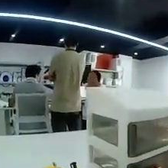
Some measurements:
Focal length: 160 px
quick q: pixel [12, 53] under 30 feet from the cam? Yes
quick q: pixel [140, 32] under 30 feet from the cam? Yes
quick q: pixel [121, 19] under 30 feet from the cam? Yes
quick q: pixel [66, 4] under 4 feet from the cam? No
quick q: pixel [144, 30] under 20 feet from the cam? Yes
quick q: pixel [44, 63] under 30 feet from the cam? Yes
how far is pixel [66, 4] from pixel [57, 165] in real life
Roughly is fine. 11 feet
